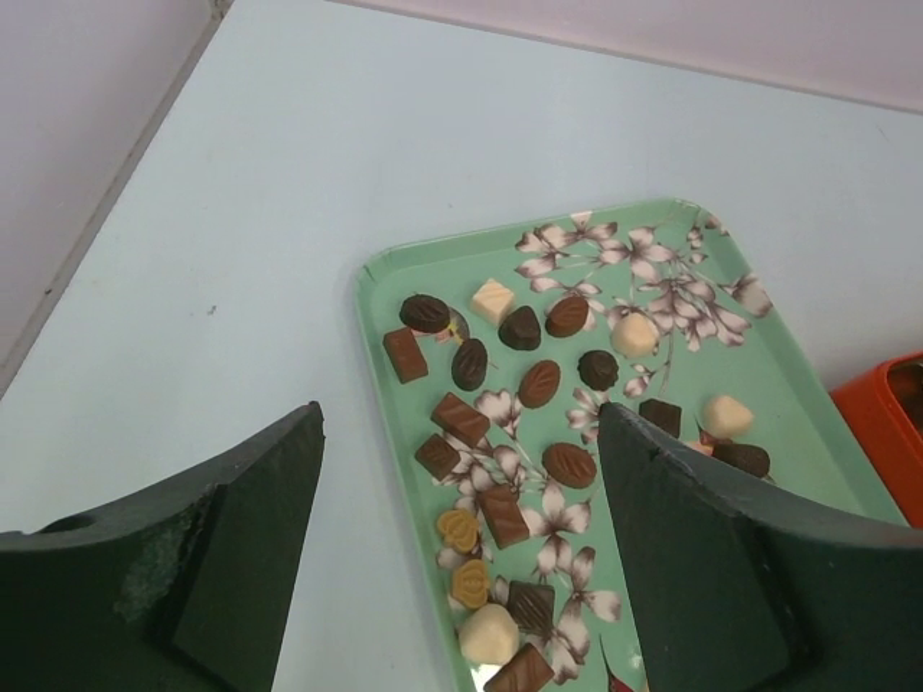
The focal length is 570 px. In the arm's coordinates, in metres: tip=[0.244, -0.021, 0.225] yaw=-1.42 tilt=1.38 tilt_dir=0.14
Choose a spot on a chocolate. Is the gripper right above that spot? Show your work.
Chocolate: pixel (453, 414)
Where the gripper would land: (431, 548)
Gap right in the image ≈ 0.011 m
Gap up in the image ≈ 0.082 m
Image right, in the arm's axes = (cos(yaw), sin(yaw)) = (cos(-1.42), sin(-1.42)) = (0.150, -0.989)
Image up, in the arm's axes = (-sin(yaw), cos(yaw)) = (0.989, 0.150)
Move = gap right × image right + gap up × image up = 0.011 × (0.150, -0.989) + 0.082 × (0.989, 0.150) = (0.083, 0.001) m
New position = tip + move = (0.244, -0.021) + (0.083, 0.001) = (0.327, -0.020) m
Length of the move = √(0.083² + 0.001²) = 0.083 m
Lined up (within 0.02 m)? 0.083 ≥ 0.02, so no
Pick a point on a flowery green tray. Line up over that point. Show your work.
Flowery green tray: pixel (661, 260)
Where the gripper would land: (431, 548)
Gap right in the image ≈ 0.180 m
Gap up in the image ≈ 0.227 m
Image right, in the arm's axes = (cos(yaw), sin(yaw)) = (cos(-1.42), sin(-1.42)) = (0.150, -0.989)
Image up, in the arm's axes = (-sin(yaw), cos(yaw)) = (0.989, 0.150)
Move = gap right × image right + gap up × image up = 0.180 × (0.150, -0.989) + 0.227 × (0.989, 0.150) = (0.252, -0.144) m
New position = tip + move = (0.244, -0.021) + (0.252, -0.144) = (0.496, -0.165) m
Length of the move = √(0.252² + (-0.144)²) = 0.290 m
Lined up before moving (within 0.02 m)? 0.290 ≥ 0.02, so no
